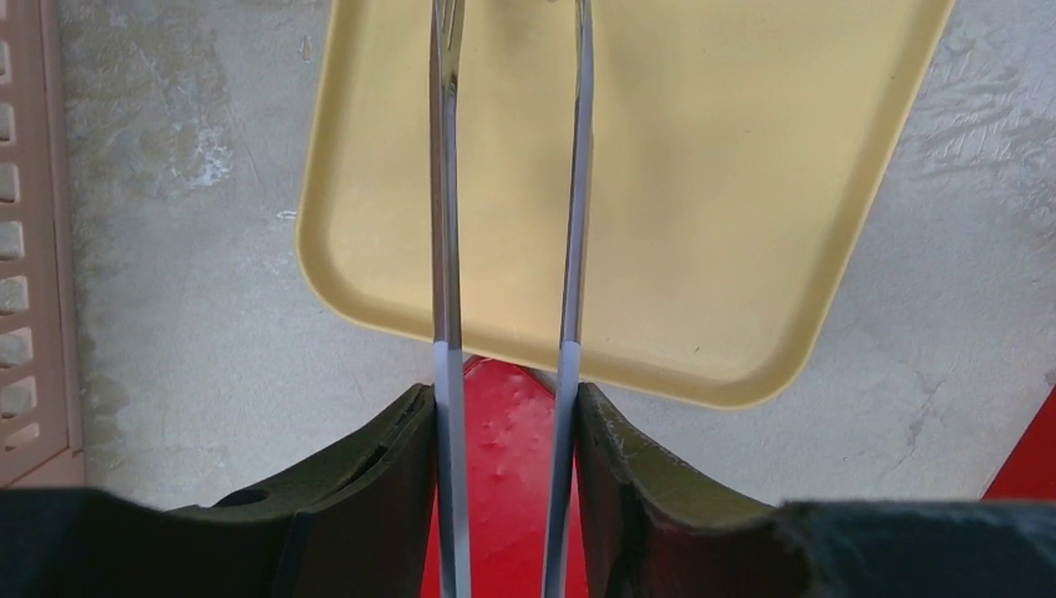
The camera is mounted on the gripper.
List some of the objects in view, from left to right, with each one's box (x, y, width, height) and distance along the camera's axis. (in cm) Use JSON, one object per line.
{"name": "pink plastic basket", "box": [0, 0, 83, 487], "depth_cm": 21.6}
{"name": "yellow tray", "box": [296, 0, 657, 407], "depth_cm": 22.0}
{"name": "red plastic object", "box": [421, 359, 167, 239], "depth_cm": 24.3}

